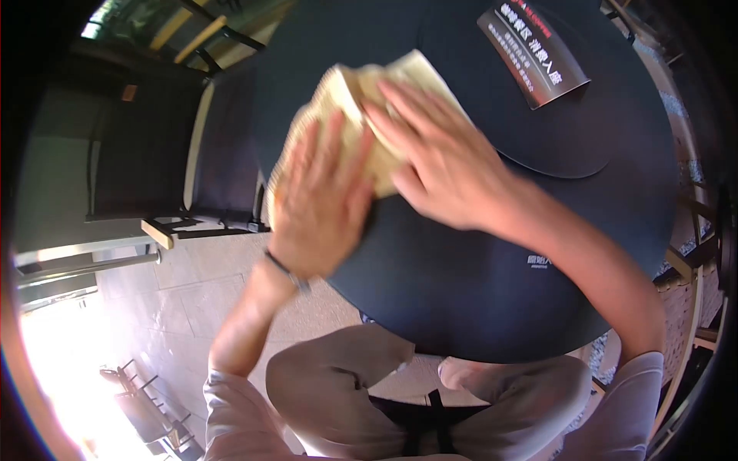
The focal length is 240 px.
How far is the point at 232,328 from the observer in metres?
0.219

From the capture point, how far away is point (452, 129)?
196 mm

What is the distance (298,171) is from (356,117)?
0.084 m

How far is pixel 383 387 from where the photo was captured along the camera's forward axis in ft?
2.393

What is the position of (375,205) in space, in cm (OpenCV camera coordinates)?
(0.1, -3.3, 24.3)

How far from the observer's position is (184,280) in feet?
3.016

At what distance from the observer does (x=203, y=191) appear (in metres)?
0.526

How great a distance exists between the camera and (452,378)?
559 millimetres

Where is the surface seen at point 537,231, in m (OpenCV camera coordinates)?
(0.133, -0.005, 0.160)

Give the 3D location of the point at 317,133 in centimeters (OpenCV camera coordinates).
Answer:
(-6.4, -11.5, 23.8)

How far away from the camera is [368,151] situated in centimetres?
23.3

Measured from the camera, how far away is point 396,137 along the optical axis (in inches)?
8.33

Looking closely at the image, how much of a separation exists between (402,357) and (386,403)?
0.165m

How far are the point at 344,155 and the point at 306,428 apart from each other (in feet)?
1.209

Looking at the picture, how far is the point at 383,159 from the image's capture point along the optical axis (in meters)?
0.234

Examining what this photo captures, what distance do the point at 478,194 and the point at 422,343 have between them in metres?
0.186
